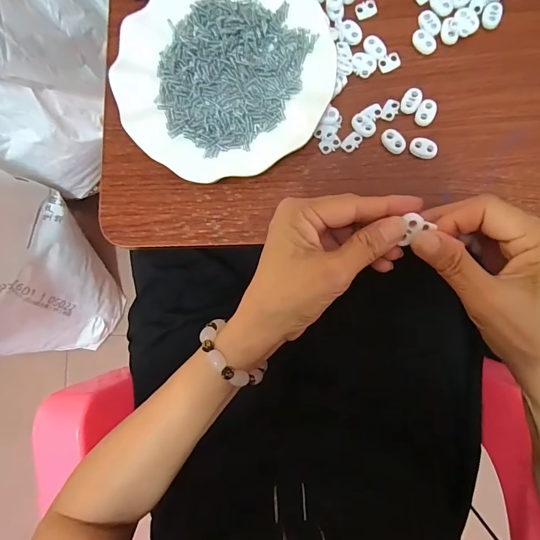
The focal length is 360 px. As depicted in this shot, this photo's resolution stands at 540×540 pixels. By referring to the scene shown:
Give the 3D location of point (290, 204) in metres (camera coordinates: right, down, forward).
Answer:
(0.013, -0.040, 0.223)

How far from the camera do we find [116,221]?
33.0 cm

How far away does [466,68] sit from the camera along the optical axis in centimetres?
30.1

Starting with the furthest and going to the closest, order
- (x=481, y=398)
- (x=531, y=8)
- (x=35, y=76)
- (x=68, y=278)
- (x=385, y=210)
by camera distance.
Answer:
1. (x=68, y=278)
2. (x=35, y=76)
3. (x=481, y=398)
4. (x=531, y=8)
5. (x=385, y=210)

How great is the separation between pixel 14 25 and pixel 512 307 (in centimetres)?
66.4

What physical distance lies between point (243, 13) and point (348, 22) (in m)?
0.09

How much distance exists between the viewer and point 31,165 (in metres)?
0.68

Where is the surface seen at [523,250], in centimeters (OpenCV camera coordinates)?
(14.9, -1.1, 20.1)

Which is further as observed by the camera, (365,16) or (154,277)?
(154,277)

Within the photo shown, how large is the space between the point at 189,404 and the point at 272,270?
0.357 ft

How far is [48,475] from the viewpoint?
36.3 centimetres

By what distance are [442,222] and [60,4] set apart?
0.63 metres

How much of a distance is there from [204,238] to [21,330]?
1.907 ft

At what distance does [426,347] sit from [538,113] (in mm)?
246

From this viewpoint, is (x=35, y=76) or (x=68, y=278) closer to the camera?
(x=35, y=76)

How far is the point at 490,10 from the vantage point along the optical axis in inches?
11.83

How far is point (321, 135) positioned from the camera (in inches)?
12.30

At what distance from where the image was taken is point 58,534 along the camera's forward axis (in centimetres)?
25.9

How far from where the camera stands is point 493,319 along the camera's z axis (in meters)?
0.20

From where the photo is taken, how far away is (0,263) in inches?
24.67

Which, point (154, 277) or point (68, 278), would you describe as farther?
point (68, 278)

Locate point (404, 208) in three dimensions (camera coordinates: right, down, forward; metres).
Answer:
(0.085, -0.039, 0.221)

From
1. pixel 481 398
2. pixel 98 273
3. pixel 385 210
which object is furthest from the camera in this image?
pixel 98 273
